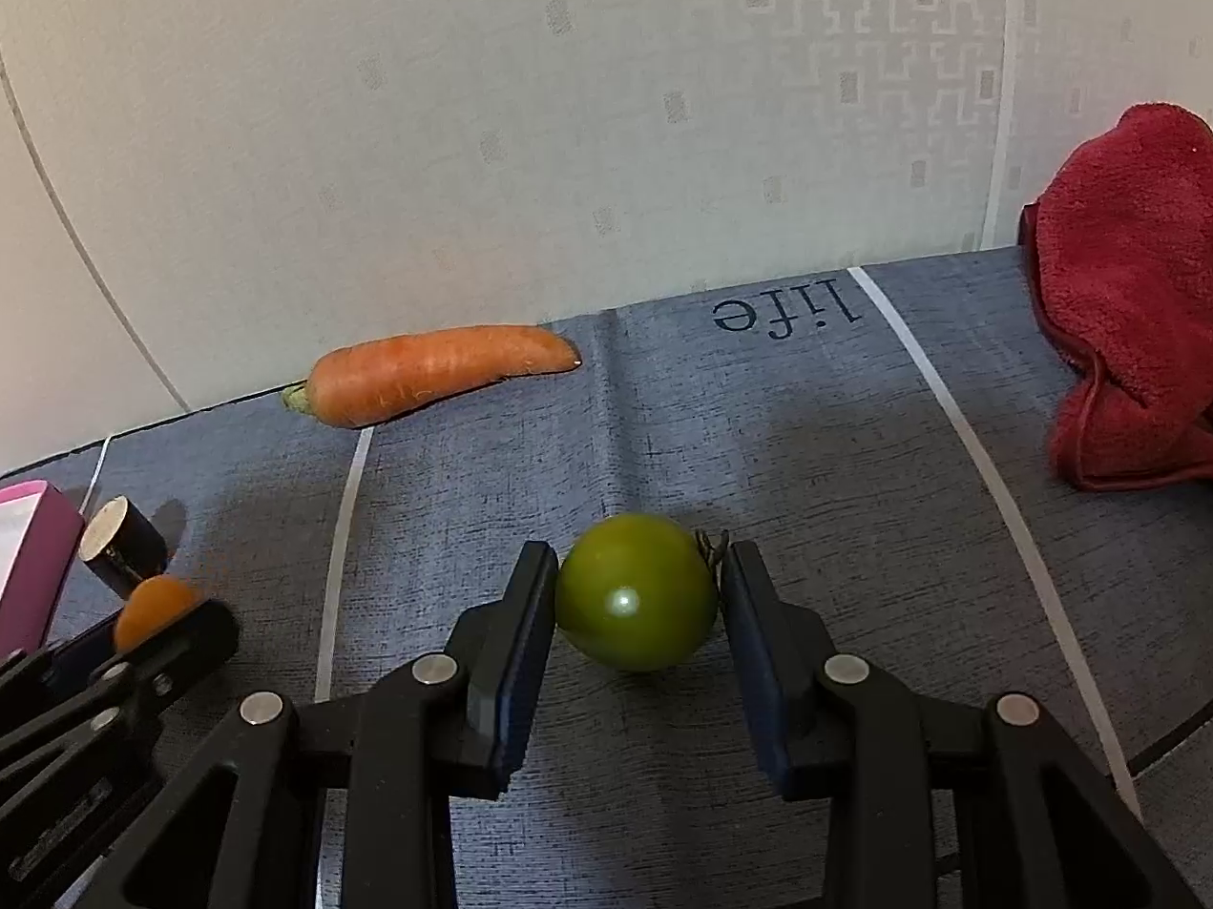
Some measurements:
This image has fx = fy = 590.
is the green tomato thinner than 69 mm across
True or false? -> True
From where the camera stands, is the green tomato or the carrot at <356, 386> closer? -> The green tomato
